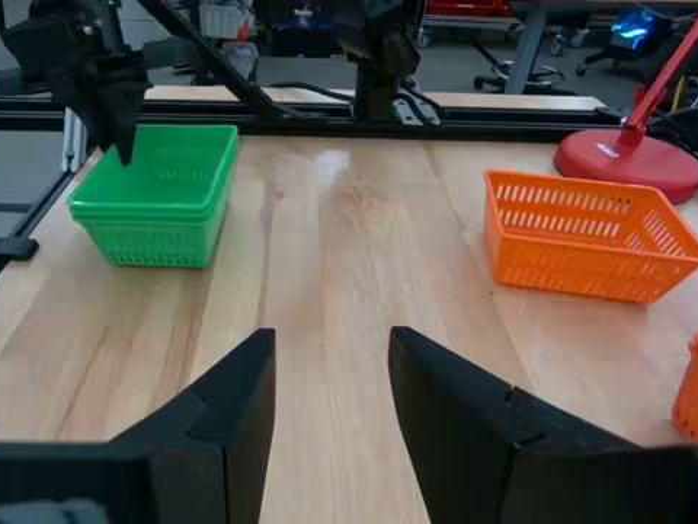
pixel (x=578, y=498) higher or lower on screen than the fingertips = lower
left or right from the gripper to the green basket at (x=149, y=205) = left
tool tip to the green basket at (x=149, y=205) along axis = 24.6 cm
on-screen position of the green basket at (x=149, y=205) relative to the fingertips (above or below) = above
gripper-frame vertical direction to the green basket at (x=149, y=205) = down
